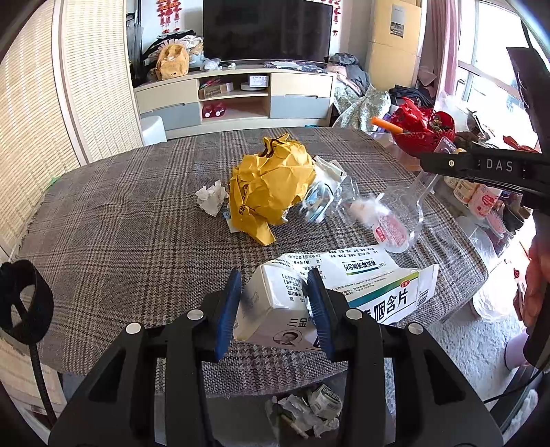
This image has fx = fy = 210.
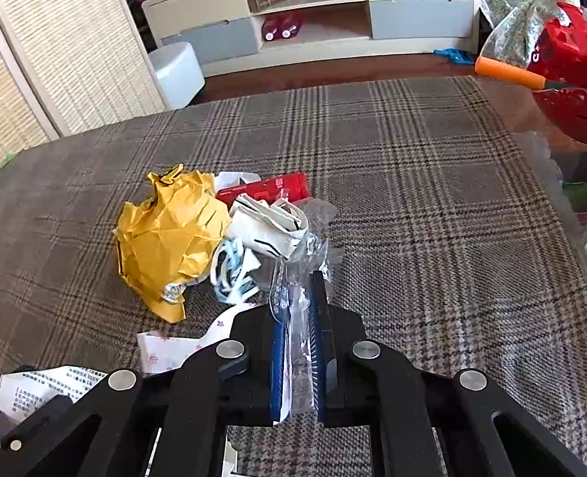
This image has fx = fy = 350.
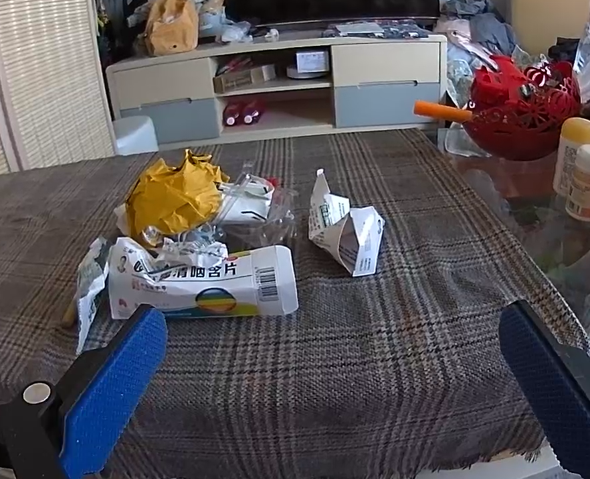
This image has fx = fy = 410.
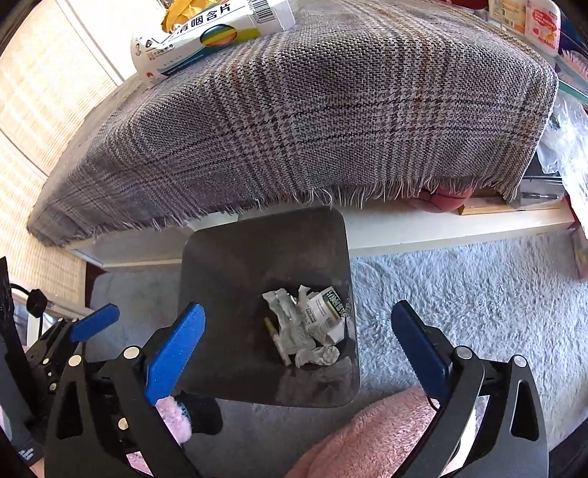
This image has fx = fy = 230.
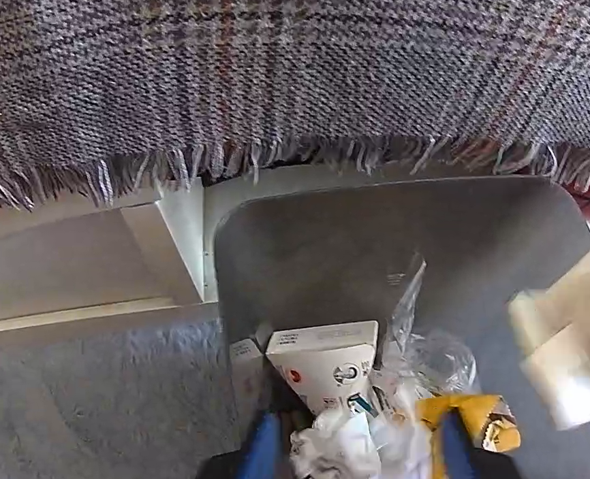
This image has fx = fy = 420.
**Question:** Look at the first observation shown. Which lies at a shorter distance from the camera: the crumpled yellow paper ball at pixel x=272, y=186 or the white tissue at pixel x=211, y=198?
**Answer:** the crumpled yellow paper ball

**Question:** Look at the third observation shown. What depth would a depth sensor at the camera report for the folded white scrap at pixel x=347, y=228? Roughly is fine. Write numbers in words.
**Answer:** thirty-six centimetres

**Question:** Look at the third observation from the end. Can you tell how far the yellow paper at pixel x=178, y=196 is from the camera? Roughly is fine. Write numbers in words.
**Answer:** thirty-seven centimetres

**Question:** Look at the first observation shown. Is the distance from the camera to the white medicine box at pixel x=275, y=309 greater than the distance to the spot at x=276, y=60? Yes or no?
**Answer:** no

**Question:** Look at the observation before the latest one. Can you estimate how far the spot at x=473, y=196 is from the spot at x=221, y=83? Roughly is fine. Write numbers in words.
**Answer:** forty-four centimetres

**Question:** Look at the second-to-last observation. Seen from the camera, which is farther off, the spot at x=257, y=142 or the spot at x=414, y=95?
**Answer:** the spot at x=257, y=142

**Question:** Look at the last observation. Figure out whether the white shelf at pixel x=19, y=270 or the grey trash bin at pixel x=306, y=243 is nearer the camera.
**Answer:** the grey trash bin

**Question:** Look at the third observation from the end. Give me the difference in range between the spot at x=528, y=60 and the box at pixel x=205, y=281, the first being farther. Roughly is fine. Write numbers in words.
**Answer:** one hundred nineteen centimetres

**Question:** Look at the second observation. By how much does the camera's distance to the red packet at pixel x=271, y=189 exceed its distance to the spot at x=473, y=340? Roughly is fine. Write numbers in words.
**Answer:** ten centimetres

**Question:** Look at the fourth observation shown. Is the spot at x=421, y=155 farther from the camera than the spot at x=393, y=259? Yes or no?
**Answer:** no

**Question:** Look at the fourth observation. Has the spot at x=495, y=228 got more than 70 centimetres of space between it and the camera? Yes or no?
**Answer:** no

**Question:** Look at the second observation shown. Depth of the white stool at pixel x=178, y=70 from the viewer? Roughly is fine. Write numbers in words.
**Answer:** one hundred nineteen centimetres

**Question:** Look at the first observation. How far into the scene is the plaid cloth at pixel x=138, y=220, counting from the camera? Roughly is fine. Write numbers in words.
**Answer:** twenty-eight centimetres

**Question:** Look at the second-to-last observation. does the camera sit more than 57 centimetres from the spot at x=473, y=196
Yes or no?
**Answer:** no

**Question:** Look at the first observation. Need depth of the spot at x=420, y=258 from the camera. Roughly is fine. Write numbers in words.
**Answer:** twenty-five centimetres

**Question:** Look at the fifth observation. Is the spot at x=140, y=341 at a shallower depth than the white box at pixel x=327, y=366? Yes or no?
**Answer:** no

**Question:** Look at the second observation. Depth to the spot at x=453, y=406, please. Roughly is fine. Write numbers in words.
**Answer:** seven centimetres

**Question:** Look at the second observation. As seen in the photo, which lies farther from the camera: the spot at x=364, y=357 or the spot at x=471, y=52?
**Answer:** the spot at x=471, y=52

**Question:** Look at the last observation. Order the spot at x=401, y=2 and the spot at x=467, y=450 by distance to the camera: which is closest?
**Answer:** the spot at x=467, y=450

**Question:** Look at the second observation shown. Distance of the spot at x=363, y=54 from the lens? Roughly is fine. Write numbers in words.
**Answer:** one hundred thirty-five centimetres

